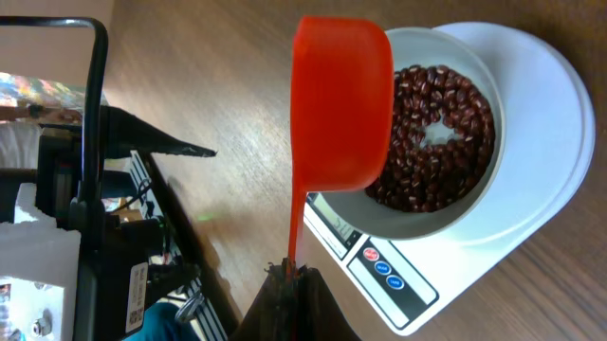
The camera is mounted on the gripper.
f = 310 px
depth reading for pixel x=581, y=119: 157 millimetres
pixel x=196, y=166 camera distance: 494 millimetres
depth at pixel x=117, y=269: 123 millimetres
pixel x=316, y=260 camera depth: 328 millimetres
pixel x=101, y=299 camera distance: 119 millimetres
